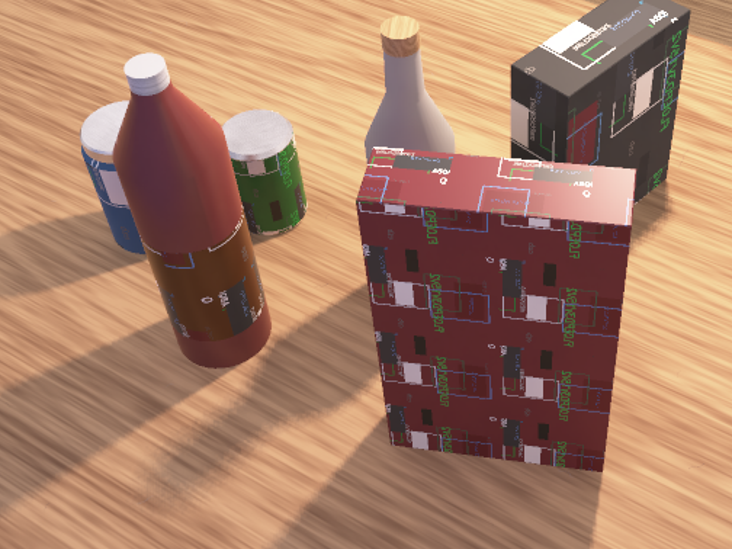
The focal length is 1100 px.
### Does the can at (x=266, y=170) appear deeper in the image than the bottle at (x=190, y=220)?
yes

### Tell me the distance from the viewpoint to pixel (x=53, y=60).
1354 mm

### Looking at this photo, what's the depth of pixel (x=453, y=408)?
879 mm

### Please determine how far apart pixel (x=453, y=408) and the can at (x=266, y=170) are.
316 mm

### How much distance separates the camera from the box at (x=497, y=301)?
768 mm

